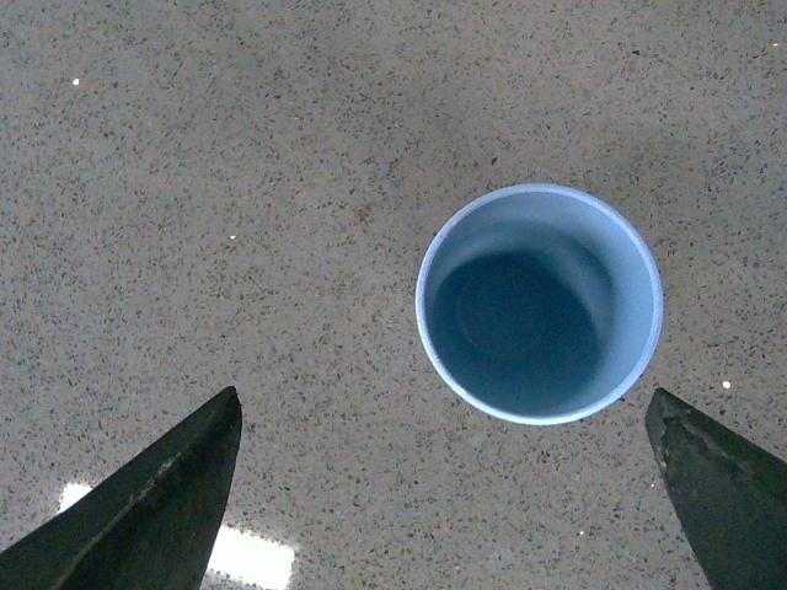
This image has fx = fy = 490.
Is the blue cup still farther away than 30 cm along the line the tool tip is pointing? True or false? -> False.
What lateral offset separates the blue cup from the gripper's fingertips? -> Right 6.8 cm.
